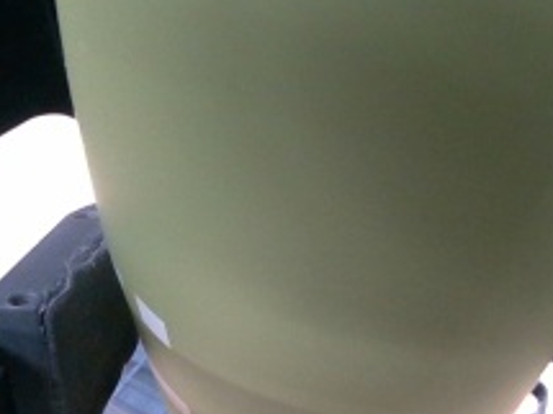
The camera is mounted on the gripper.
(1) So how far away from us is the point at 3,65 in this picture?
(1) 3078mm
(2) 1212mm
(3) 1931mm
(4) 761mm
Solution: 2
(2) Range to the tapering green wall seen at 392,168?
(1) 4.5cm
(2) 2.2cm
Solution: 1
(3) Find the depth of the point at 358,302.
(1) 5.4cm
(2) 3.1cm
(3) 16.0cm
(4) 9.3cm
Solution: 1
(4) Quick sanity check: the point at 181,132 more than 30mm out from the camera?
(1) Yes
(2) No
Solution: 1
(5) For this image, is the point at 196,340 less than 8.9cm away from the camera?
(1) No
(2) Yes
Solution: 2
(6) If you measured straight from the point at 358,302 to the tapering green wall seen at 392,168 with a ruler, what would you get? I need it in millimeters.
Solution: 15mm
